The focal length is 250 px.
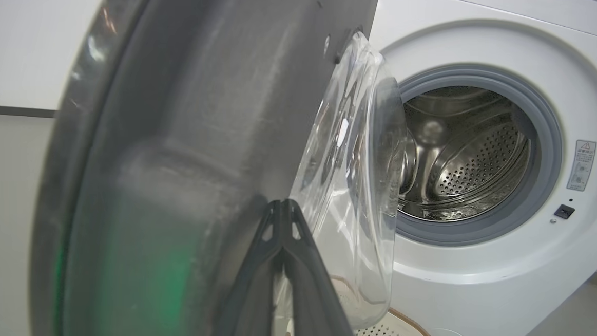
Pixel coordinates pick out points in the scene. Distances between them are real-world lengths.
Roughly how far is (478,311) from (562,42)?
463 mm

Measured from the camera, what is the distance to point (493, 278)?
17.83 inches

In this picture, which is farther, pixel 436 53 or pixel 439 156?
pixel 439 156

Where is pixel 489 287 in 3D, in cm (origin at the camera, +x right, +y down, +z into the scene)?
(34.2, 21.4, 45.7)

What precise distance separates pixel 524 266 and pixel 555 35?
359 millimetres

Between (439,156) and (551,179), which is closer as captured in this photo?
(551,179)

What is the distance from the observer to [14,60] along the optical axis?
98.7 centimetres

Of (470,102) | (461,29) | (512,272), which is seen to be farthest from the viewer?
(470,102)

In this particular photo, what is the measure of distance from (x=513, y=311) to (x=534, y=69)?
0.414m

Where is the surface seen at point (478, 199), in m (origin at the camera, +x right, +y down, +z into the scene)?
(0.488, 0.086, 0.696)

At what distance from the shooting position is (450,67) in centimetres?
36.9

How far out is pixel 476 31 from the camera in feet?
1.119

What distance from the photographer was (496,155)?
0.638 meters

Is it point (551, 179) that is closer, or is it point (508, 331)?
point (551, 179)

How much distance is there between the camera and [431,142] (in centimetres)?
69.0

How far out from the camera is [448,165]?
0.692 metres

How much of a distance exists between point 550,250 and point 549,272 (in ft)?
0.121

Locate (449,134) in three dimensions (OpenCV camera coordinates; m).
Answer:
(0.393, -0.086, 0.666)

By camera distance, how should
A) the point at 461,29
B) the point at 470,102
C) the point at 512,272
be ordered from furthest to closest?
the point at 470,102 → the point at 512,272 → the point at 461,29

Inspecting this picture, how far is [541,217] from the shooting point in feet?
1.315

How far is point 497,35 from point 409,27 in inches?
4.49

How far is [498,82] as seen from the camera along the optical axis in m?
0.353

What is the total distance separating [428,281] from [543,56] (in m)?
0.413
